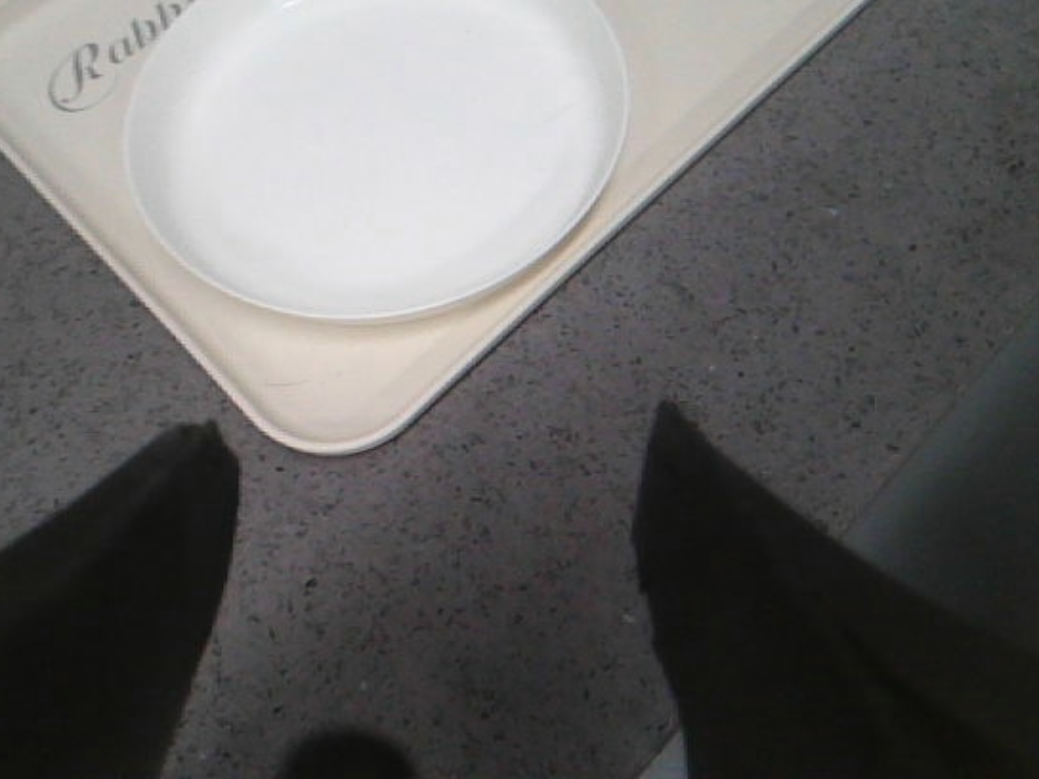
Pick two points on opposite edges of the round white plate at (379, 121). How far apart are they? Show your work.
Actual size ≈ 18.1 cm
Edges: (127, 123), (625, 123)
Apparent size = 625 - 127 = 498 px
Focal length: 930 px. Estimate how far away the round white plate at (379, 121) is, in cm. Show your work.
Depth = focal length · actual size / apparent size = 930 · 18.1 / 498 = 33.8 cm
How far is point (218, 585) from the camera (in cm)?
11.1
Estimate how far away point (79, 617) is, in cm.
8.0
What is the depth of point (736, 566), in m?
0.091
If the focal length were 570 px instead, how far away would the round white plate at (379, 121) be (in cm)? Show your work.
Depth = focal length · actual size / apparent size = 570 · 18.1 / 498 = 20.7 cm
